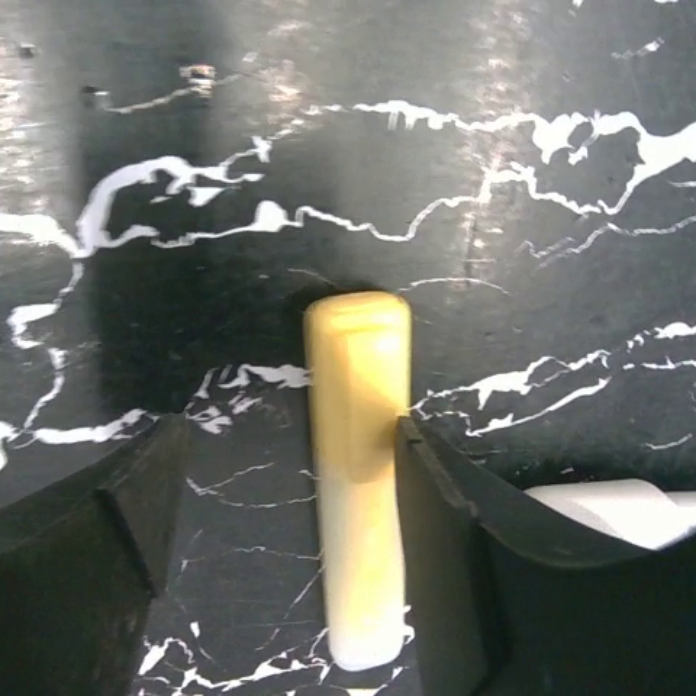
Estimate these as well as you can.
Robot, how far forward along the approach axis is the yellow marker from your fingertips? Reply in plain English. Looking down the gripper's axis, the fingertips are behind the yellow marker by 0.013 m.
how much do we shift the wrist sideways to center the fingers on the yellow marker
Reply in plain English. The lateral shift required before the jaws line up with the yellow marker is 0.016 m to the right.
